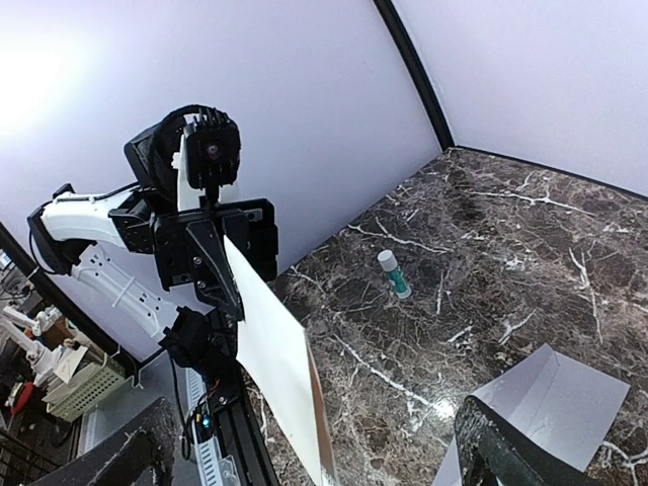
(1) Distance of the surface at column 569, row 62 from the lens in millimetres? Roughly is fine.
Solution: 410 millimetres
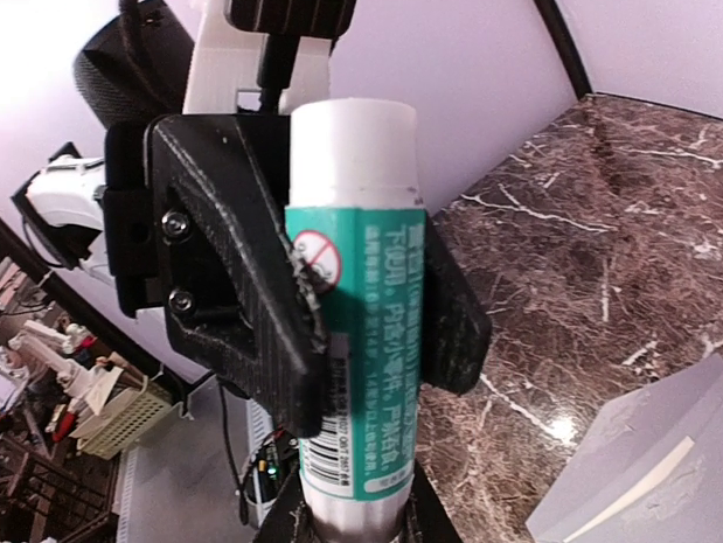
(2) Distance of the surface at column 268, row 141 from the lens in millimetres? Roughly is fine.
Solution: 104 millimetres
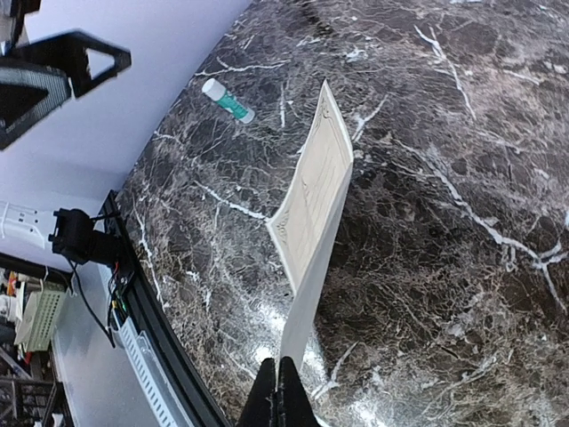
(3) Distance of the surface at column 518, row 157 from the lens in millimetres? Roughly is fine.
Solution: 212 millimetres
